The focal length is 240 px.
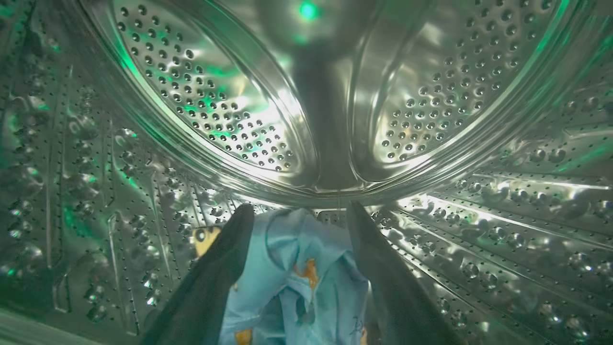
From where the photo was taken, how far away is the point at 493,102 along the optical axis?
0.787 feet

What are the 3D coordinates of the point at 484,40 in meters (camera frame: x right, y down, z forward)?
(0.163, -0.117, 0.207)

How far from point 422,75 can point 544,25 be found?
10.7 centimetres

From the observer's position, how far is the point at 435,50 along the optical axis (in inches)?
8.71

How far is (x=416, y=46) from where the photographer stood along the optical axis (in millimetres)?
218

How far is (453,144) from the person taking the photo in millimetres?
278

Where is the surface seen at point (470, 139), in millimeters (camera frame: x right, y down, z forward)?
(187, -33, 266)

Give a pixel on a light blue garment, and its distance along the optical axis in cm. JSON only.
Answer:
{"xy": [297, 273], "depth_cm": 12.2}

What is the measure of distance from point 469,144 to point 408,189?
8.8 cm

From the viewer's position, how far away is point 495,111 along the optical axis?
0.799ft

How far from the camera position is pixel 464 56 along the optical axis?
0.724ft

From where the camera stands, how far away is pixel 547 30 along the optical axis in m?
0.192

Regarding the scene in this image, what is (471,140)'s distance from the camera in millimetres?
266
